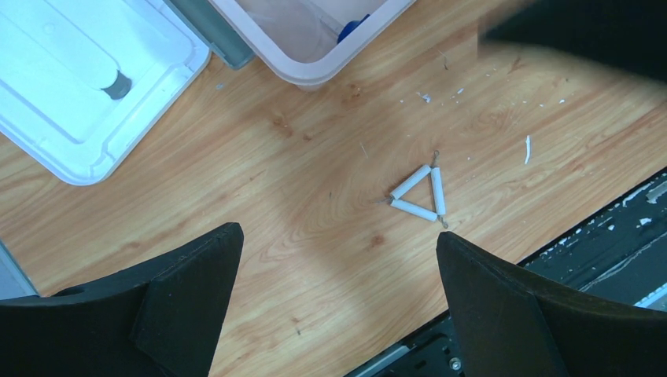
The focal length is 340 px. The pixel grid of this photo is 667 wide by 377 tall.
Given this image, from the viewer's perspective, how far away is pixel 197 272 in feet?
0.342

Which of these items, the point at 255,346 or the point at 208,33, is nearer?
the point at 208,33

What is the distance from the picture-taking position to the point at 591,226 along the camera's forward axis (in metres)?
0.408

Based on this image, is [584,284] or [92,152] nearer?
[92,152]

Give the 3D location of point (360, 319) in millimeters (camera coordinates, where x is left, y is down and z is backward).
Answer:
(-25, 148, -393)

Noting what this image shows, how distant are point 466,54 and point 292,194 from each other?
0.257 m

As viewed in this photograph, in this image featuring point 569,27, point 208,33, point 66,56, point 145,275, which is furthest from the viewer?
point 66,56

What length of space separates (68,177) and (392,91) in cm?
36.2

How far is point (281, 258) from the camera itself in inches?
15.15

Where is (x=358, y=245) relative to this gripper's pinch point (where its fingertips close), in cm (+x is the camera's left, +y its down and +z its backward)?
(-2.2, 4.3, -24.1)

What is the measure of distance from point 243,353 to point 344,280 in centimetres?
14.3

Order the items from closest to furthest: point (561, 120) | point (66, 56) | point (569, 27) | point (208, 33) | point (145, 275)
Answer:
point (145, 275)
point (569, 27)
point (208, 33)
point (66, 56)
point (561, 120)

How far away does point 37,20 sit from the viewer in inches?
14.01

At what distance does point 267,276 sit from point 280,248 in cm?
3.4

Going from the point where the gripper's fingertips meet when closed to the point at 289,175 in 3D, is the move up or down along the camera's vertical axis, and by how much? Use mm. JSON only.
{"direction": "up", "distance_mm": 37}

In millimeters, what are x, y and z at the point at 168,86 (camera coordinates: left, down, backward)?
(185, -114, -364)

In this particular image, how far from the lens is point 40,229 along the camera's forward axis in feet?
1.200

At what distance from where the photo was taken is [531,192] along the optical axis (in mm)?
401

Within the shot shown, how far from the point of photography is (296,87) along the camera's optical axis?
37.9cm

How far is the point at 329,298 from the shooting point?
0.390m

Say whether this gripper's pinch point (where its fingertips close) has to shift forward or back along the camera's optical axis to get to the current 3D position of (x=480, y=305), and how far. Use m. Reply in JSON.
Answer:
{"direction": "back", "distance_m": 0.048}

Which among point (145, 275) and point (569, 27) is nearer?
point (145, 275)

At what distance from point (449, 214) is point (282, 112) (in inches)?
8.81

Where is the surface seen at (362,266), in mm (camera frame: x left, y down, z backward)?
(-26, 86, -391)

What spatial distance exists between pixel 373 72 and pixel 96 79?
0.301 meters

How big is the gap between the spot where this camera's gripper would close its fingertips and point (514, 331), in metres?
0.081

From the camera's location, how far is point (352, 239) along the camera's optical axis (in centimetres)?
38.9
